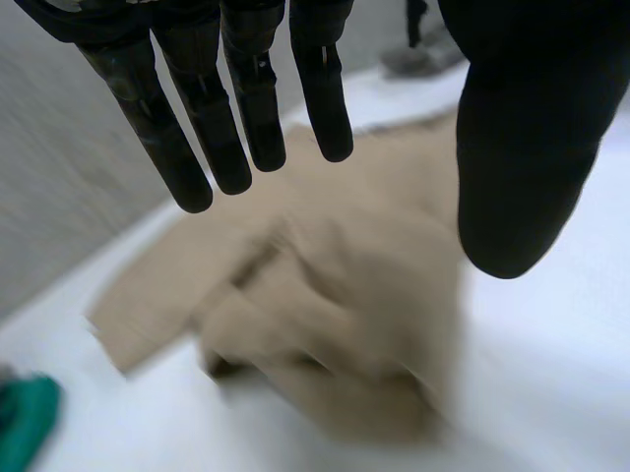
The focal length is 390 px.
Find the real distance, not the image one, between the spot at pixel <538, 443> and the spot at pixel <176, 314>. No need to be exact. around 30 centimetres
Estimate the camera's range to the spot at pixel <541, 374>. No need to be exact. around 20 centimetres
Is the spot at pixel <446, 176> at less than 20 centimetres from the camera? no
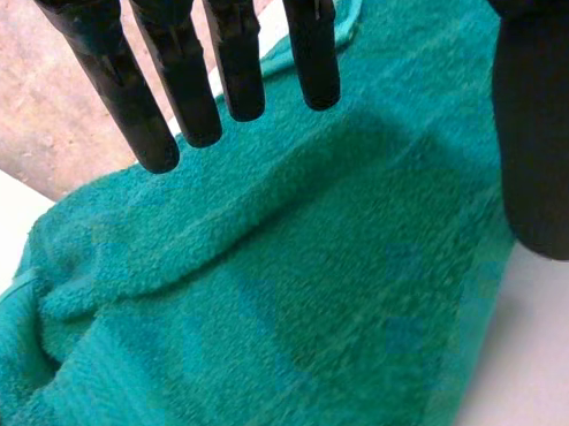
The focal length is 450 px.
Find the real distance, not the image one, between the spot at pixel <61, 169> and the spot at pixel <27, 157>. No need to be exact. around 4 centimetres
Estimate the camera's range to the spot at pixel <51, 47>. No need to be exact. around 49 centimetres
Is the spot at pixel <92, 94> at less than 21 centimetres from the camera? no
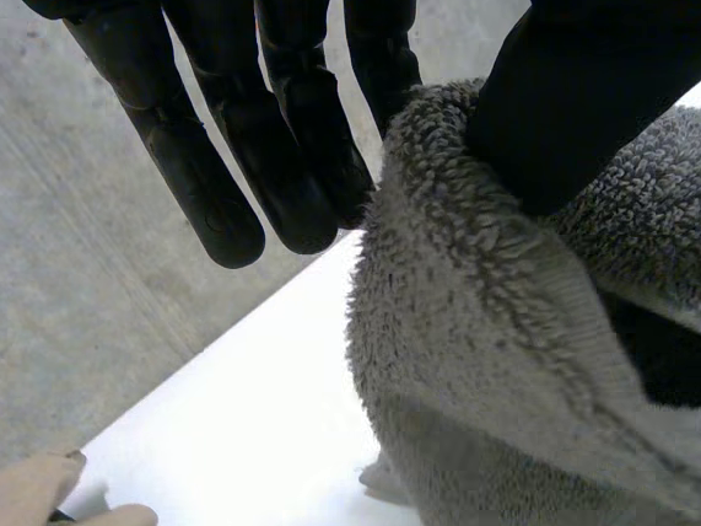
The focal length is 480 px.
Find the real distance, not the image one, between the spot at pixel <106, 334> and the spot at pixel <48, 167>. No need to be exact. around 21 centimetres
Estimate the camera's range to the spot at pixel <357, 108>. No need to be exact. around 81 centimetres
Is the spot at pixel <124, 490> at less than 20 centimetres from the camera? no
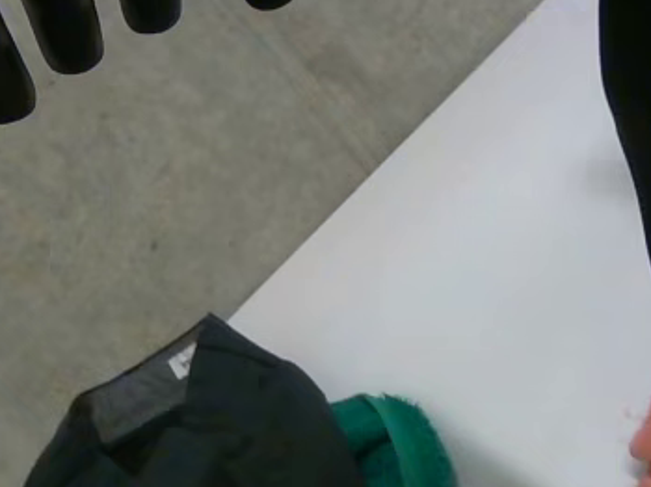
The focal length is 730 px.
Find the real distance, not the image one, between the spot at pixel <460, 348> and the green cloth near <410, 484>. No need to be exact. around 11 centimetres
Estimate the camera's range to the green cloth near <410, 484>. No need to be exact. around 31 centimetres
Is the spot at pixel <151, 144> at less than 100 centimetres from the camera? yes
